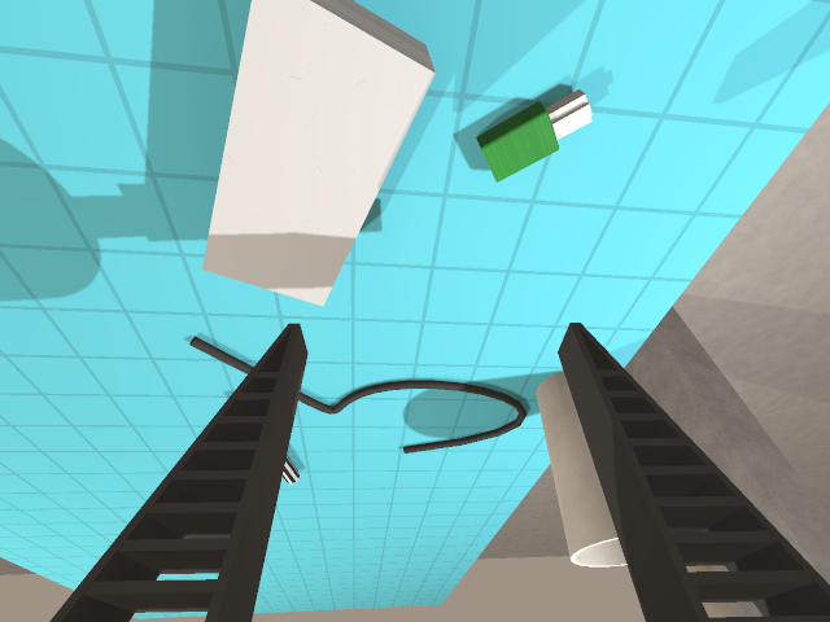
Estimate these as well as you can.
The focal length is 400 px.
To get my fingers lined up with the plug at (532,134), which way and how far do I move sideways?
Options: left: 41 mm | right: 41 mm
right: 41 mm
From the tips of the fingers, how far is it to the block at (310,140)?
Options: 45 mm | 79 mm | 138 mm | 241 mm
79 mm
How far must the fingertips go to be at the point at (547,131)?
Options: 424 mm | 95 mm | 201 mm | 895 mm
95 mm
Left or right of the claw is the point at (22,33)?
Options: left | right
left
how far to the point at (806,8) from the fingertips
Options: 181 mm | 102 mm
181 mm
